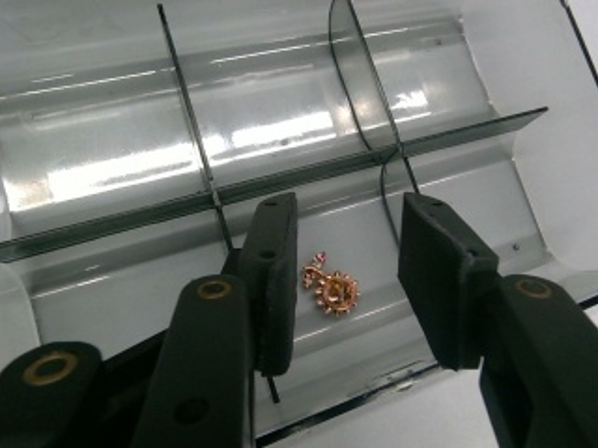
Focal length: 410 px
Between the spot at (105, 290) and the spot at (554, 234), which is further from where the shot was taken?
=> spot at (554, 234)
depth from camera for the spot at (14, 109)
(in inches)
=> 5.2
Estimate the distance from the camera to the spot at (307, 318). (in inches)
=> 5.3
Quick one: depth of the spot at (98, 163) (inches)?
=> 5.2
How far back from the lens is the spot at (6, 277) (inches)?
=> 4.9
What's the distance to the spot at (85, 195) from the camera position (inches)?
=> 5.1
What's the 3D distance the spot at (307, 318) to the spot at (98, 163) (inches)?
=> 3.3
